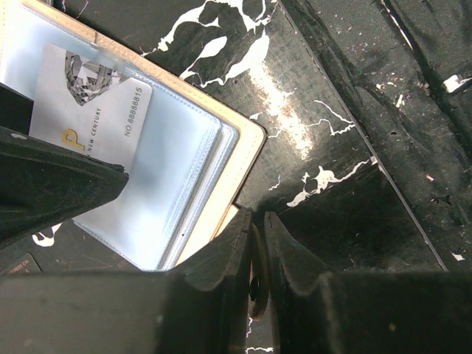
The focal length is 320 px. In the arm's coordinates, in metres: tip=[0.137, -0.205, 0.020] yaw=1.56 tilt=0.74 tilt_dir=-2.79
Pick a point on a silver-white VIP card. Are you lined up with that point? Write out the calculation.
Silver-white VIP card: pixel (91, 103)
Going straight down, the gripper lands at: (261, 213)
Offset right in the picture ≈ -0.083 m
Offset up in the picture ≈ 0.053 m
Picture right, in the arm's axes = (cos(yaw), sin(yaw)) = (cos(1.56), sin(1.56)) = (0.011, 1.000)
Picture up, in the arm's axes = (-sin(yaw), cos(yaw)) = (-1.000, 0.011)
Move = offset right * picture right + offset up * picture up = -0.083 * (0.011, 1.000) + 0.053 * (-1.000, 0.011) = (-0.054, -0.082) m
Goal = tip + move = (0.137, -0.205) + (-0.054, -0.082) = (0.083, -0.287) m
Distance to move = sqrt((-0.054)^2 + (-0.082)^2) = 0.098 m
Lined up (within 0.02 m)? 0.098 >= 0.02, so no
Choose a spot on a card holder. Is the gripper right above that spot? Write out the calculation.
Card holder: pixel (188, 140)
Going straight down, the gripper lands at: (261, 213)
Offset right in the picture ≈ -0.032 m
Offset up in the picture ≈ 0.036 m
Picture right, in the arm's axes = (cos(yaw), sin(yaw)) = (cos(1.56), sin(1.56)) = (0.011, 1.000)
Picture up, in the arm's axes = (-sin(yaw), cos(yaw)) = (-1.000, 0.011)
Move = offset right * picture right + offset up * picture up = -0.032 * (0.011, 1.000) + 0.036 * (-1.000, 0.011) = (-0.036, -0.032) m
Goal = tip + move = (0.137, -0.205) + (-0.036, -0.032) = (0.101, -0.237) m
Distance to move = sqrt((-0.036)^2 + (-0.032)^2) = 0.048 m
Lined up (within 0.02 m)? 0.048 >= 0.02, so no
